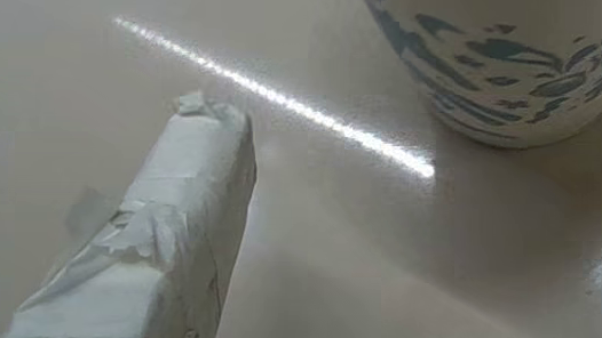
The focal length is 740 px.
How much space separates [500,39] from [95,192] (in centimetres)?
11.5

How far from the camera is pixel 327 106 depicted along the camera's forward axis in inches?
6.95

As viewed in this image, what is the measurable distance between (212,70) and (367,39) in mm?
39

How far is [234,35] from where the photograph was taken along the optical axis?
193mm

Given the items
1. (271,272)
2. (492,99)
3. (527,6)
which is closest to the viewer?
(527,6)

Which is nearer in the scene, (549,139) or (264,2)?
(549,139)

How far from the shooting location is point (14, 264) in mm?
189

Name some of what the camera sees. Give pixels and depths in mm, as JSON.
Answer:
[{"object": "cup", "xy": [513, 27], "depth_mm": 100}]

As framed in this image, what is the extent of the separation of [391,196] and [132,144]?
0.07 m

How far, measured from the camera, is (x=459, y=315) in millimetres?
148

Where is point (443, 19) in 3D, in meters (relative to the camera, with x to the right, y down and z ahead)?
(0.020, -0.021, 0.102)

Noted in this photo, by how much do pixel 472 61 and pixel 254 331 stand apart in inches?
3.14

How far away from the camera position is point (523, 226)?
0.15m

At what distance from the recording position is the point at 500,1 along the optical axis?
9.2cm

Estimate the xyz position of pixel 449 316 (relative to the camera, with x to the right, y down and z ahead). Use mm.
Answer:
(30, 30, 149)

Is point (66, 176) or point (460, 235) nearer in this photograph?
point (460, 235)

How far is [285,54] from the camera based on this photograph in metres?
0.19

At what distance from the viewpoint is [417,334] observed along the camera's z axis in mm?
150
